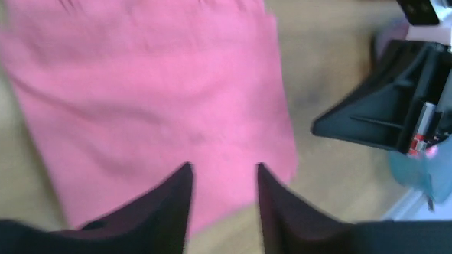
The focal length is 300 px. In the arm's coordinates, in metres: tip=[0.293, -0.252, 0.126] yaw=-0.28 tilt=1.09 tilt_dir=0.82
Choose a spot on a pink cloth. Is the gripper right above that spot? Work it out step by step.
Pink cloth: at (138, 52)
Where the gripper would land: (130, 155)
Error right in the image ~ 0.005 m
Error up in the image ~ 0.084 m
Image right, in the arm's axes = (cos(yaw), sin(yaw)) = (cos(-0.28), sin(-0.28)) = (0.961, -0.276)
Image up, in the arm's axes = (-sin(yaw), cos(yaw)) = (0.276, 0.961)
Move = error right * image right + error up * image up = 0.005 * (0.961, -0.276) + 0.084 * (0.276, 0.961) = (0.028, 0.079) m
New position = tip + move = (0.293, -0.252) + (0.028, 0.079) = (0.321, -0.173) m
Distance to move = sqrt(0.028**2 + 0.079**2) = 0.084 m
Lined up (within 0.02 m)? 0.084 >= 0.02, so no
